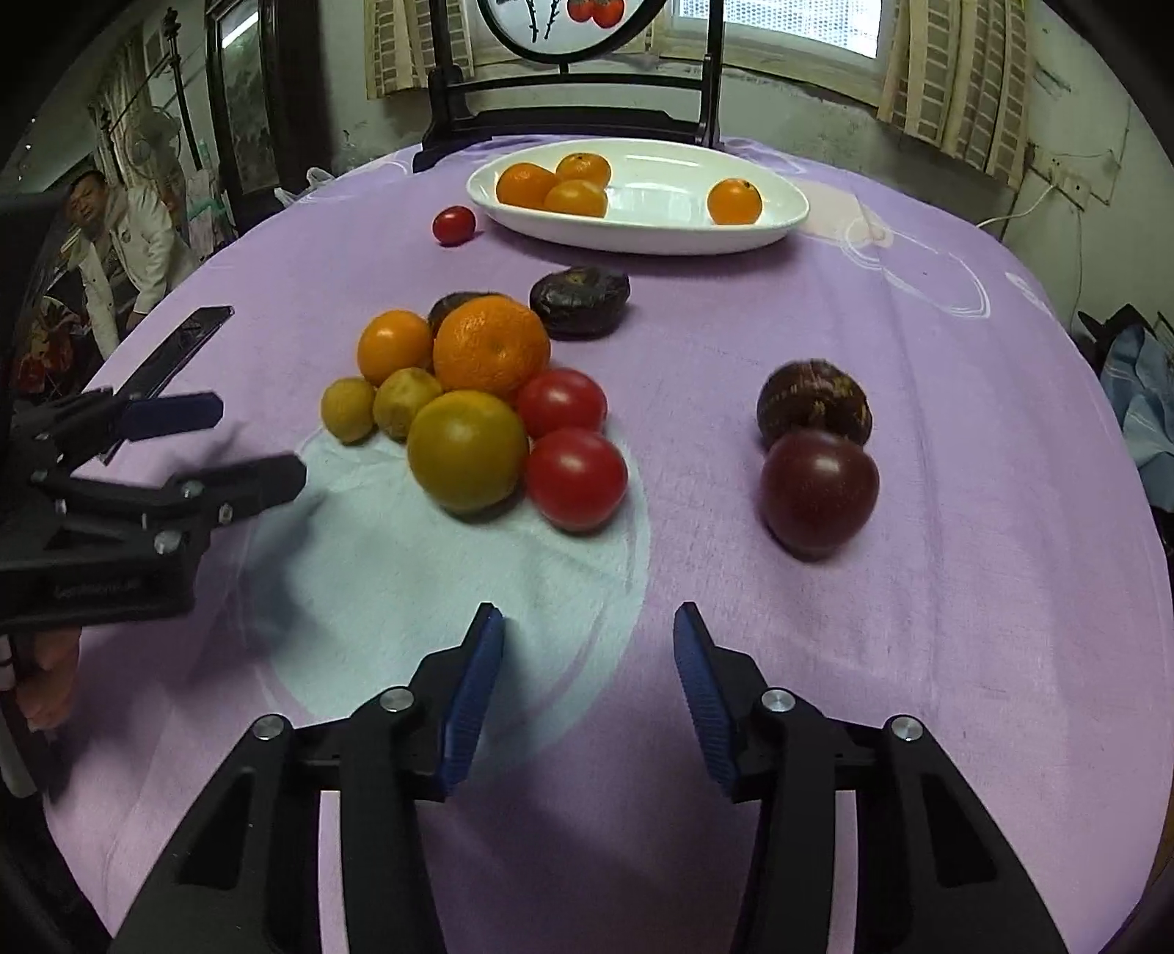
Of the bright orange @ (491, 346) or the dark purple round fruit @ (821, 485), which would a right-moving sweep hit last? the dark purple round fruit
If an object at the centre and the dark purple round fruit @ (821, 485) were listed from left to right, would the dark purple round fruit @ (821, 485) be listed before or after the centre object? after
